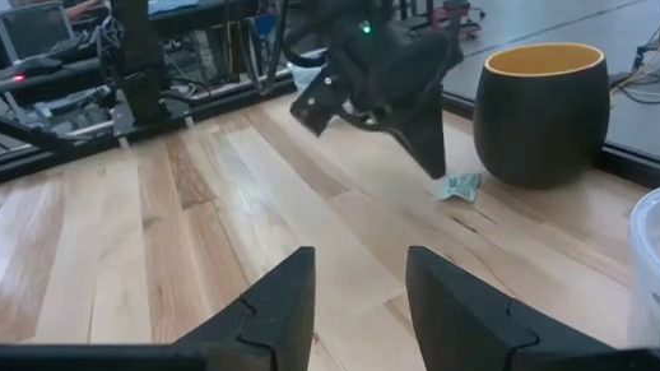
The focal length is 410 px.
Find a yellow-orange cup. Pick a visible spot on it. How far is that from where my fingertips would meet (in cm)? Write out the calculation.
Where the fingertips would meet: at (362, 261), depth: about 10.9 cm
Yellow-orange cup: at (540, 111), depth: about 31.1 cm
Forward = object depth - fingertip depth = 31.1 - 10.9 = 20.2 cm
Right of the fingertips: about 15.5 cm
Down from the fingertips: about -7.9 cm
Straight-line distance = sqrt(forward^2 + right^2 + down^2) = sqrt(20.2^2 + 15.5^2 + (-7.9)^2) = 26.7 cm
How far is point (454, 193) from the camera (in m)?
0.378
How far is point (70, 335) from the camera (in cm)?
31.4
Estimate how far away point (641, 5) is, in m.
3.491
